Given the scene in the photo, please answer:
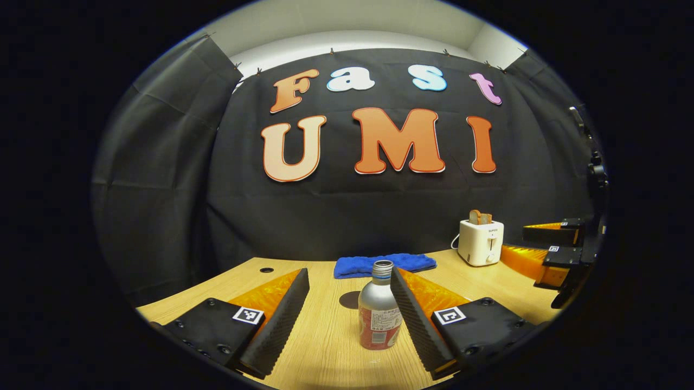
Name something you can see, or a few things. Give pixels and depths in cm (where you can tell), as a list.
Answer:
- white toaster [480, 241]: 44.8 cm
- dark round coaster [350, 300]: 38.4 cm
- blue towel [409, 262]: 55.3 cm
- uncapped silver water bottle [379, 309]
- wooden table [325, 346]

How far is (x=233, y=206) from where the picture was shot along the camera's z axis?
27.19 inches

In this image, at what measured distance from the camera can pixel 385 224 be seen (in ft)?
2.195

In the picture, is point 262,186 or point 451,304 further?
point 262,186

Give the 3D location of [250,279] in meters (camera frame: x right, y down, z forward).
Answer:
(-0.333, 0.320, 0.476)

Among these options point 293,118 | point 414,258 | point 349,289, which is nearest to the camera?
point 349,289

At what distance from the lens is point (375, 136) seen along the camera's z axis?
25.70 inches

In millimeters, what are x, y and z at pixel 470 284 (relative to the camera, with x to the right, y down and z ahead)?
(359, 282, 341)

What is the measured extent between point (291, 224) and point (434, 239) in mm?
612

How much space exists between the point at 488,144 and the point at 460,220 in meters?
0.449

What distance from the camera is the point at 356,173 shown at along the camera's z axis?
66.4cm

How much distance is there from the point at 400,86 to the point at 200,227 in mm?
1274

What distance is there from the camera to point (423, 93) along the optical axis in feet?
2.134

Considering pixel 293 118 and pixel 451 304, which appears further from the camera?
pixel 293 118

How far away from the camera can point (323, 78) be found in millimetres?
678

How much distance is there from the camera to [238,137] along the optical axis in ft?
2.320

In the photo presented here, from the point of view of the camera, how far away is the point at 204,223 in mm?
663

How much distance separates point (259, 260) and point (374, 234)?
1.718 ft
